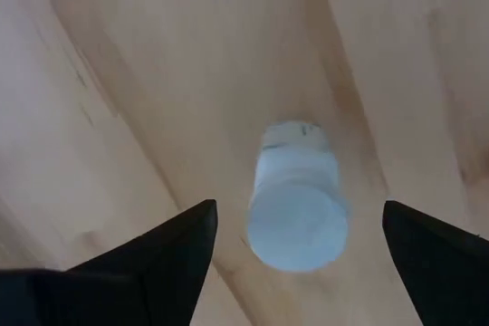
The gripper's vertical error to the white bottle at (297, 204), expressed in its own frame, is 6 millimeters up.
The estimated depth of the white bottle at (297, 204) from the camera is 106 millimeters.
